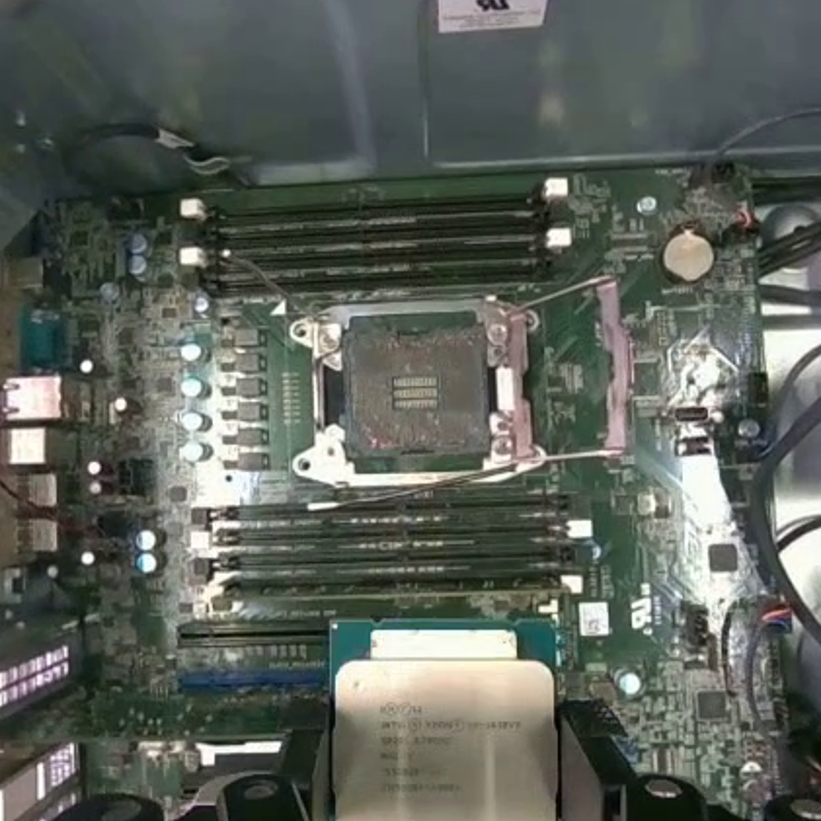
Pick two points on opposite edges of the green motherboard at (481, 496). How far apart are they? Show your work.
Actual size: about 28.1 cm
Edges: (62, 505), (736, 491)
Size in pixels = sqrt((736 - 62)^2 + (505 - 491)^2) = 674 px
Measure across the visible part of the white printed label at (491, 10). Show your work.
Actual size: about 3.0 cm
Edges: (439, 14), (544, 8)
Size in pixels = sqrt((544 - 439)^2 + (14 - 8)^2) = 105 px
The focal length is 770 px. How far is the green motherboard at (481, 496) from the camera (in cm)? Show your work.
Distance from the camera = focal length * actual size / size in pixels = 770 * 28.1 / 674 = 32.1 cm
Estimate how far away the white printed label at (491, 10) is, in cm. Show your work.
Distance from the camera = focal length * actual size / size in pixels = 770 * 3.0 / 105 = 22.0 cm
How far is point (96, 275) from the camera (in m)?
0.334
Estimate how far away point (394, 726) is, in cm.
14.6
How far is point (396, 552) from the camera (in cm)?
31.8
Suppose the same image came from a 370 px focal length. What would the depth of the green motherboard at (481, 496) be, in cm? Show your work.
Distance from the camera = focal length * actual size / size in pixels = 370 * 28.1 / 674 = 15.4 cm
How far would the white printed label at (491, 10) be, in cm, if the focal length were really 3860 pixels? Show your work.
Distance from the camera = focal length * actual size / size in pixels = 3860 * 3.0 / 105 = 110.3 cm
